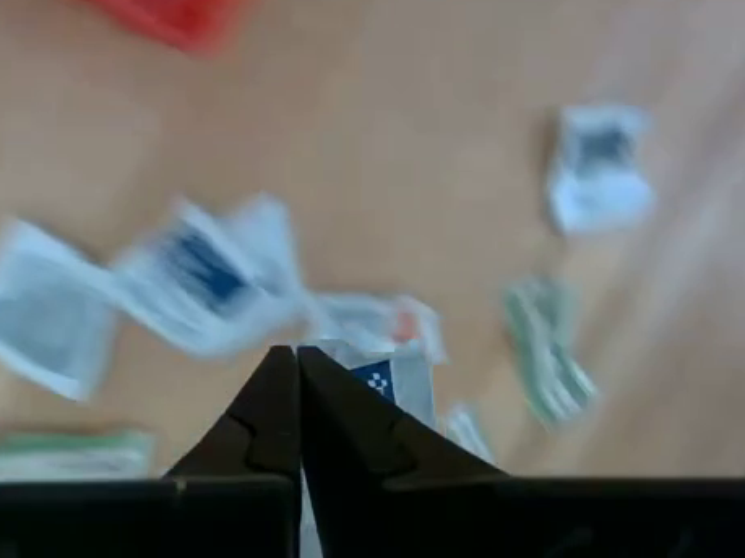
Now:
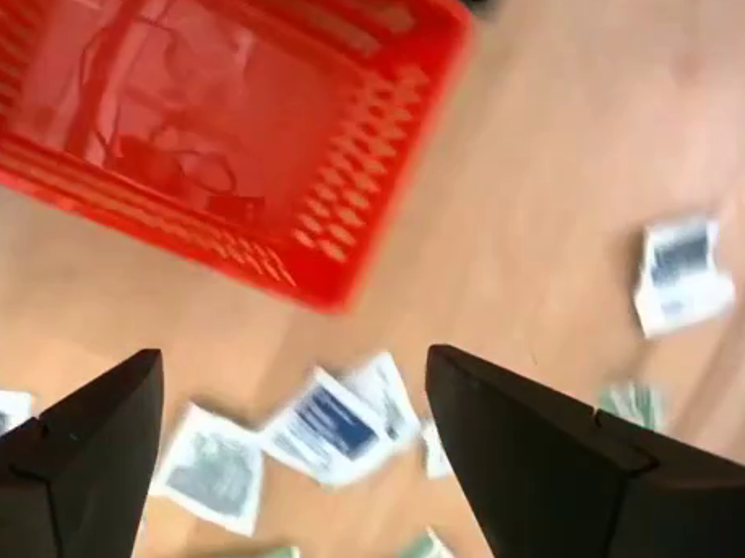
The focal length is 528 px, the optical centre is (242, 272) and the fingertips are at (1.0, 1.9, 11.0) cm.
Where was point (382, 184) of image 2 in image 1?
out of view
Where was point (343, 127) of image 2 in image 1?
out of view
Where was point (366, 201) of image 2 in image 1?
out of view
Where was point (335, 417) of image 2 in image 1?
[206, 265]
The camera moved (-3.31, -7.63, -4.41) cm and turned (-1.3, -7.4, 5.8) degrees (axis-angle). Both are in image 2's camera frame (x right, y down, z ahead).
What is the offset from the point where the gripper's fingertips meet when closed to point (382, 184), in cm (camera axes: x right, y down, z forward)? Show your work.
Match in image 1: out of view, so can't triangulate
Depth by eye ≈ 18.4 cm
Right of the camera = (x - centre x) × depth / focal length = (382 - 242) × 18.4 / 528 = 4.9 cm
Down from the camera = (y - centre y) × depth / focal length = (184 - 272) × 18.4 / 528 = -3.1 cm
Offset = (right, down, depth) - fingertips = (4.9, -3.1, 18.4) - (1.0, 1.9, 11.0) = (3.9, -5.0, 7.4) cm
Between the fingers? no
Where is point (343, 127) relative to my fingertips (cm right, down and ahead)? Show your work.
Match in image 1: out of view, so can't triangulate
Depth by eye ≈ 22.2 cm
Right of the camera = (x - centre x) × depth / focal length = (343 - 242) × 22.2 / 528 = 4.2 cm
Down from the camera = (y - centre y) × depth / focal length = (127 - 272) × 22.2 / 528 = -6.1 cm
Offset = (right, down, depth) - fingertips = (4.2, -6.1, 22.2) - (1.0, 1.9, 11.0) = (3.2, -8.0, 11.2) cm
Between the fingers? no
